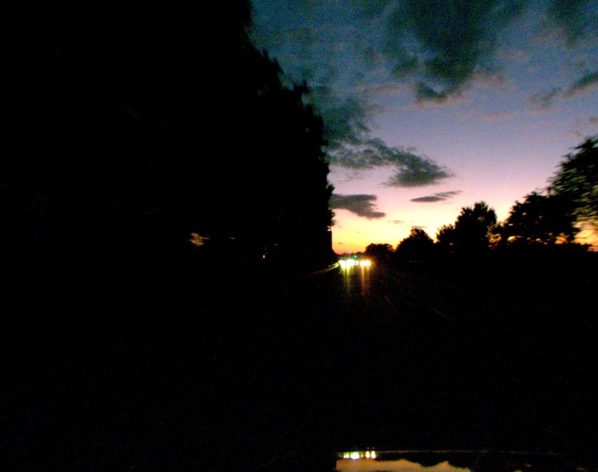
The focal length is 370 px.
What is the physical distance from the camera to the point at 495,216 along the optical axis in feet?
192

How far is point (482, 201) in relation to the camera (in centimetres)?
6076

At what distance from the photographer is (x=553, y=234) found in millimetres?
35572

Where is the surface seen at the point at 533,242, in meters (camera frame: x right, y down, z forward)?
(30.33, 0.73, 44.04)

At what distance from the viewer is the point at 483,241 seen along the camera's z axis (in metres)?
57.8

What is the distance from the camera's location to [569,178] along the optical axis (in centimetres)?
2761

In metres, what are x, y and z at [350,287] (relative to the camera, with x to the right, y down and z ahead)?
(3.05, 2.98, 21.23)

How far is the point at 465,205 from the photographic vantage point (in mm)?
62037

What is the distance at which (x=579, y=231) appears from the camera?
3346 centimetres

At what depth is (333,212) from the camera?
32.6 meters

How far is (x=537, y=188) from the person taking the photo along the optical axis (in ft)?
112

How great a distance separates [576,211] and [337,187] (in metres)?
22.3

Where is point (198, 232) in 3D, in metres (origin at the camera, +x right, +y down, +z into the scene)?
(-3.85, -0.11, 15.82)

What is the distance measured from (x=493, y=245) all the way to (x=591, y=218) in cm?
3361
